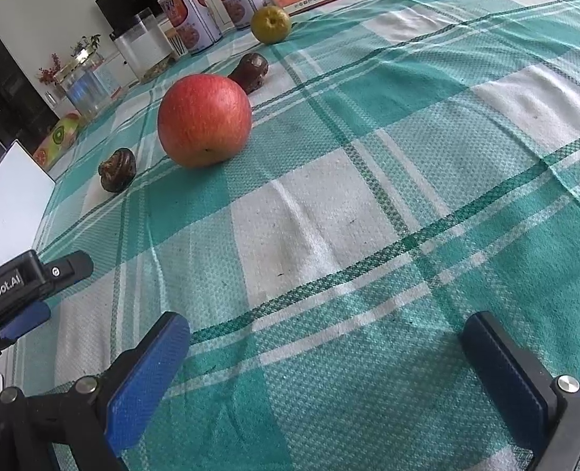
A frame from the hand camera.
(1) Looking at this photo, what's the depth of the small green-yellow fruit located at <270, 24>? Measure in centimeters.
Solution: Somewhere near 31.5 cm.
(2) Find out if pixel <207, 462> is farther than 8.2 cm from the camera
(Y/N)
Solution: Y
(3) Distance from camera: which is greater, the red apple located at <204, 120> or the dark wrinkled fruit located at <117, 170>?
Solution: Looks like the dark wrinkled fruit.
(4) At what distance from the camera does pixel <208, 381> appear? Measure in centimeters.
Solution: Roughly 13.4 cm.
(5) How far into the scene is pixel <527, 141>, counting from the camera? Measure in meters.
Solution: Around 0.133 m.
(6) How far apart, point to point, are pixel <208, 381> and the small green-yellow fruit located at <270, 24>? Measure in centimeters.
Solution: Roughly 35.4 cm.
